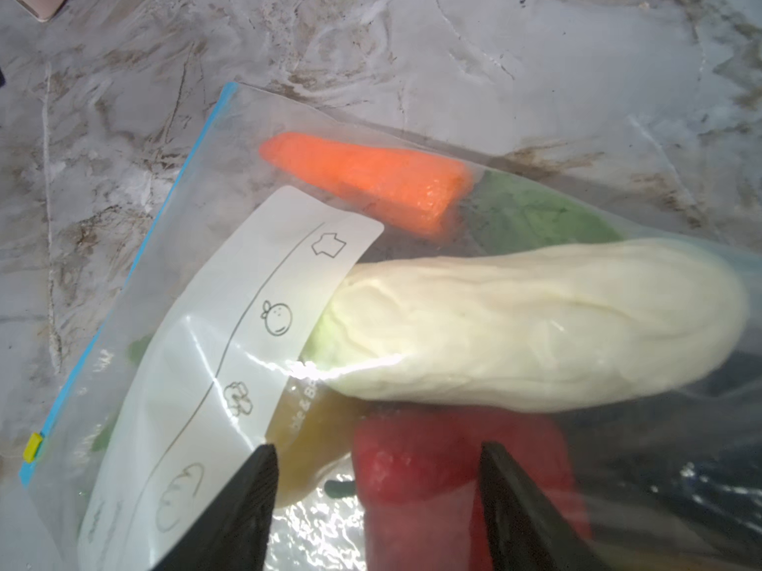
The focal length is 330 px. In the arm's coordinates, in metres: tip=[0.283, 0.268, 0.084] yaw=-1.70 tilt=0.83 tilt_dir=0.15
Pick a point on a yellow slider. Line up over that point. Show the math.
Yellow slider: at (32, 448)
Going straight down, the gripper lands at: (417, 432)
Gap right in the image ≈ -0.242 m
Gap up in the image ≈ -0.014 m
Image right, in the arm's axes = (cos(yaw), sin(yaw)) = (cos(-1.70), sin(-1.70)) = (-0.129, -0.992)
Image up, in the arm's axes = (-sin(yaw), cos(yaw)) = (0.992, -0.129)
Move = gap right * image right + gap up * image up = -0.242 * (-0.129, -0.992) + (-0.014) * (0.992, -0.129) = (0.017, 0.242) m
New position = tip + move = (0.283, 0.268) + (0.017, 0.242) = (0.300, 0.510) m
Distance to move = sqrt(0.017^2 + 0.242^2) = 0.243 m
Lined up to begin with (within 0.02 m)? 0.243 >= 0.02, so no
